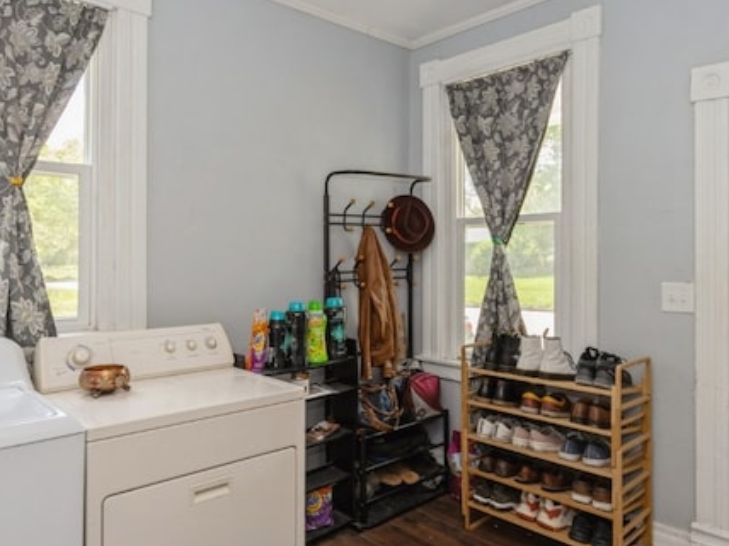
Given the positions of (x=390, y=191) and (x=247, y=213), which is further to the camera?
(x=390, y=191)

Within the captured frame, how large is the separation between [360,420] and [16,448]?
170 cm

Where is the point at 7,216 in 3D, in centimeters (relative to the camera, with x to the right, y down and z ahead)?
(-125, -20, 196)

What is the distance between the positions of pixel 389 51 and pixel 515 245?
1349mm

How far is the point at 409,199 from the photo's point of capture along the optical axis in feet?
10.4

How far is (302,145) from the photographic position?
288 centimetres

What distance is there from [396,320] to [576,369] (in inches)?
38.0

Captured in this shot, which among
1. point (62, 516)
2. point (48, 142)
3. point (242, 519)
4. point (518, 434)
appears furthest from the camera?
point (518, 434)

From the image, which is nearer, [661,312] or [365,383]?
[661,312]

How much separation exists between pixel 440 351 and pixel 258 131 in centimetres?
157

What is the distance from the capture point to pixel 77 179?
2221 millimetres

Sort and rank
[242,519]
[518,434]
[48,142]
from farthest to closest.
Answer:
1. [518,434]
2. [48,142]
3. [242,519]

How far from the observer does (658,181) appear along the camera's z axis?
242 centimetres

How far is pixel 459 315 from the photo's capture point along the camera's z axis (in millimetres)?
3265

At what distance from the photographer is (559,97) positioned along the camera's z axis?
2.79m

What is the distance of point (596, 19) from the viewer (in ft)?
8.44

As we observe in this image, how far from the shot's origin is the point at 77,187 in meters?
2.22

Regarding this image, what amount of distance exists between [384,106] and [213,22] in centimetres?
110

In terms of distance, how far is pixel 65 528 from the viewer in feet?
4.50

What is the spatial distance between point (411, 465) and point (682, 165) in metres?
1.96

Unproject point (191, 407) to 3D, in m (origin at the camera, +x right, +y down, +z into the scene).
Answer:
(-0.50, 0.39, 1.64)

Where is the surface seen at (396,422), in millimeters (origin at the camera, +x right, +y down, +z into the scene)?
(155, 751, 2895)
